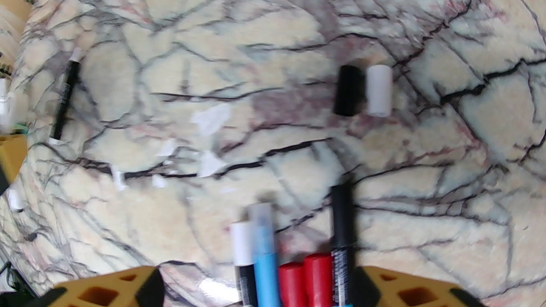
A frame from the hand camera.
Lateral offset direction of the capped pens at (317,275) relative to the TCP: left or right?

Right!

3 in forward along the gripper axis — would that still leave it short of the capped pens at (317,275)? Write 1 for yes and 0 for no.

0

